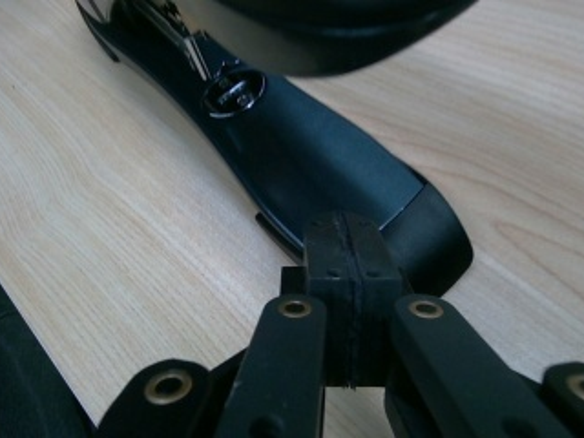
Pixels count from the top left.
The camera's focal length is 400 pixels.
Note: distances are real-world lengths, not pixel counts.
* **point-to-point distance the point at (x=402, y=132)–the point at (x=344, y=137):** 2.9 cm
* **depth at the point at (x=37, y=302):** 15.1 cm
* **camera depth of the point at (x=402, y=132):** 15.6 cm
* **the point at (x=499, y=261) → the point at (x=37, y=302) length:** 16.5 cm
